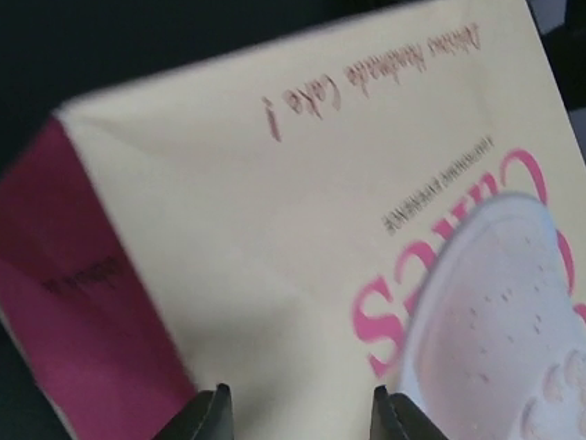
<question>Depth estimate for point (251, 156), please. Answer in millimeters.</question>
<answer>111 mm.</answer>
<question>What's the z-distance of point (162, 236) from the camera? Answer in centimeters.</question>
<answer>9.6 cm.</answer>
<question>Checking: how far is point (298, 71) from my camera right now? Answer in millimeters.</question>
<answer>126 mm.</answer>
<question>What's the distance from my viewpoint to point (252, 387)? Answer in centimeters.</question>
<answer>10.3 cm.</answer>
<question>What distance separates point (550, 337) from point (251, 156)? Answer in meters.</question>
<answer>0.142 m.</answer>
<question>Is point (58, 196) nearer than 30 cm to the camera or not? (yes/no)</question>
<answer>Yes.</answer>
